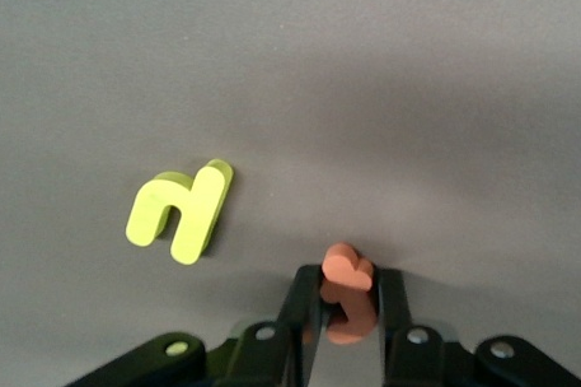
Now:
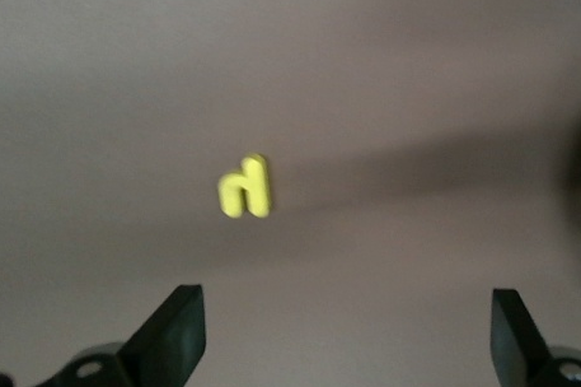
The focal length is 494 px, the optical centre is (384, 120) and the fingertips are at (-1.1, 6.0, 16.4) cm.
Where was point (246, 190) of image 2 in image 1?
[178, 210]
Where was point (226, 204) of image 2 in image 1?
[136, 220]
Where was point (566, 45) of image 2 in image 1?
out of view
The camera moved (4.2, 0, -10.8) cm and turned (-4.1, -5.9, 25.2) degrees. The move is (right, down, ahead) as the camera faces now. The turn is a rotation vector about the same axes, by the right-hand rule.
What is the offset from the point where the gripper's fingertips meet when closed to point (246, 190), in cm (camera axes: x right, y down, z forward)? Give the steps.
Match in image 1: (178, 210)
Lens distortion: small
Corrected for the turn = (178, 210) rotated by (4.1, 5.9, -25.2) degrees = (284, 237)
Shift in y = 237 - 190 = 47 px
Pixels from centre = 237 - 120 = 117 px
Depth = (focal length * move down - pixels from centre * move ahead) / shift = (494 * 0 - 117 * (-10.8)) / 47 = (0 - (-1263.6)) / 47 = 1263.6 / 47 = 26.9 cm
Right of the camera = (x - centre x) * depth / focal length = (246 - 384) * 26.9 / 494 = -7.5 cm
Down from the camera = (y - centre y) * depth / focal length = (190 - 120) * 26.9 / 494 = 3.8 cm
From the fingertips = (right, down, depth) - fingertips = (-7.5, 3.8, 26.9) - (-1.1, 6.0, 16.4) = (-6.4, -2.2, 10.5) cm
If I closed now, would that point be between the fingertips? no
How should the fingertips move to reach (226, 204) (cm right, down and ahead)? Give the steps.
Match in image 1: (136, 220)
Lens distortion: small
Corrected for the turn = (136, 220) rotated by (4.1, 5.9, -25.2) degrees = (253, 261)
Shift in y = 261 - 204 = 57 px
Pixels from centre = 261 - 120 = 141 px
Depth = (focal length * move down - pixels from centre * move ahead) / shift = (494 * 0 - 141 * (-10.8)) / 57 = (0 - (-1522.8)) / 57 = 1522.8 / 57 = 26.7 cm
Right of the camera = (x - centre x) * depth / focal length = (226 - 384) * 26.7 / 494 = -8.5 cm
Down from the camera = (y - centre y) * depth / focal length = (204 - 120) * 26.7 / 494 = 4.5 cm
From the fingertips = (right, down, depth) - fingertips = (-8.5, 4.5, 26.7) - (-1.1, 6.0, 16.4) = (-7.4, -1.5, 10.3) cm
If I closed now, would that point be between the fingertips? no
